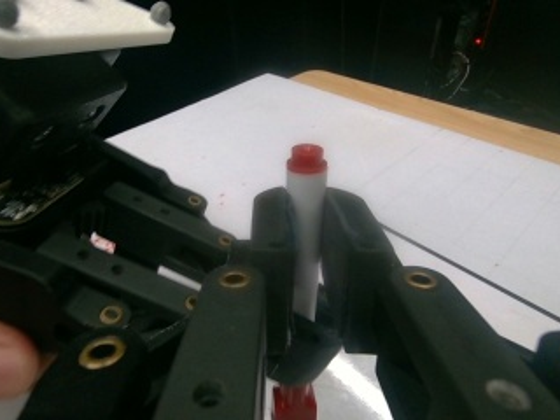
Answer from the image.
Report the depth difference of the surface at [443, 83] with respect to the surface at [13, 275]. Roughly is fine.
About 1666 millimetres further away.
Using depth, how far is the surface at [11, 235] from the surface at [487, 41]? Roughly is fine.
Around 1954 millimetres, point to point.
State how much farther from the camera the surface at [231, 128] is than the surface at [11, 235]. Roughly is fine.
Approximately 347 millimetres.
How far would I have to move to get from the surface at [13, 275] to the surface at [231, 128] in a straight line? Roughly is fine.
Just about 371 millimetres.
